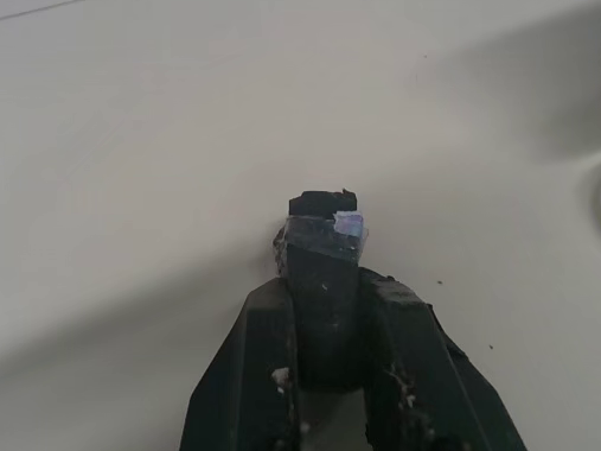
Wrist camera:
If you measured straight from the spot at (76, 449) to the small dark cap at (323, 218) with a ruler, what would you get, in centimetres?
about 7.0 centimetres
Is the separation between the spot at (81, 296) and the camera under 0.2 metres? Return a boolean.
true
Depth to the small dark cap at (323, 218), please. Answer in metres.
about 0.096 metres
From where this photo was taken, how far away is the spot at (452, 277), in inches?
about 4.6 inches
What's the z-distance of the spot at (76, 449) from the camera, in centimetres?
about 9.4 centimetres
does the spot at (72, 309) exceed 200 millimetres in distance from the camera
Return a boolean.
false
